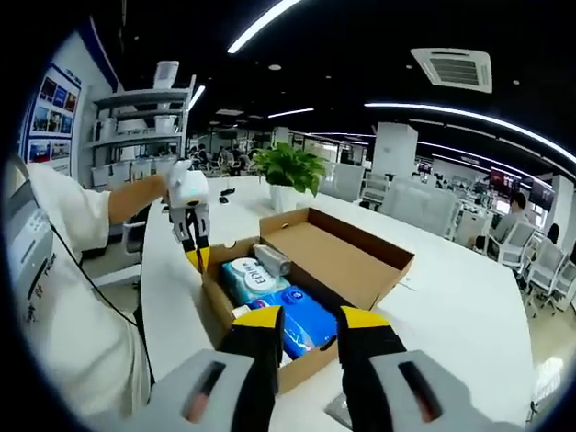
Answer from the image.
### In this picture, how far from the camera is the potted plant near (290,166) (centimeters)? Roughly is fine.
86 centimeters.

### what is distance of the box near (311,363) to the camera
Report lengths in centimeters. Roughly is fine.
18 centimeters.

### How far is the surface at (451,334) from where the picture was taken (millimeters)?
238 millimeters.

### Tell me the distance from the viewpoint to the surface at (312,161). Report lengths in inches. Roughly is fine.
34 inches.

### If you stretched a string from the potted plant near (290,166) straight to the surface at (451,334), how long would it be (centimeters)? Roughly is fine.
85 centimeters.

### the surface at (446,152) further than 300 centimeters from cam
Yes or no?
Yes.

